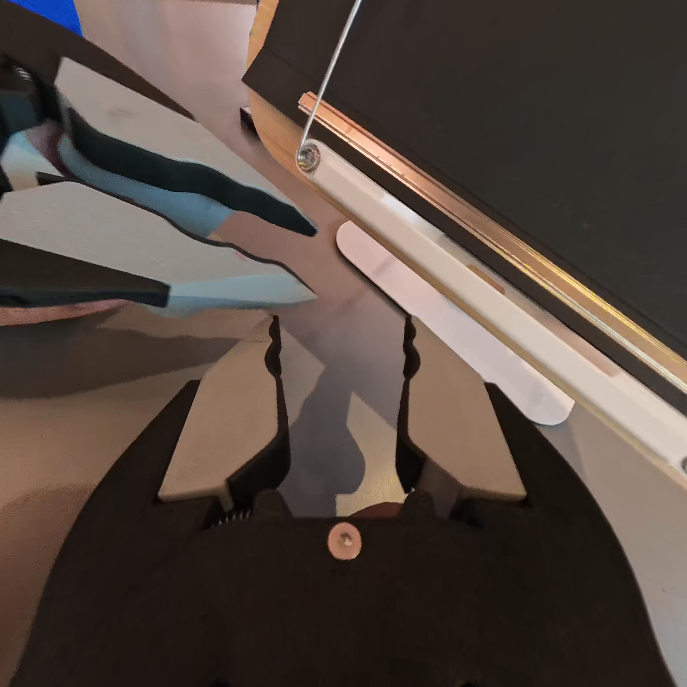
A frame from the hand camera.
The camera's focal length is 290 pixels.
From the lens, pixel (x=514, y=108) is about 10.9 cm away.
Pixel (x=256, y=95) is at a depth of 15.5 cm.
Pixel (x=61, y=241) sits 8.0 cm from the camera.
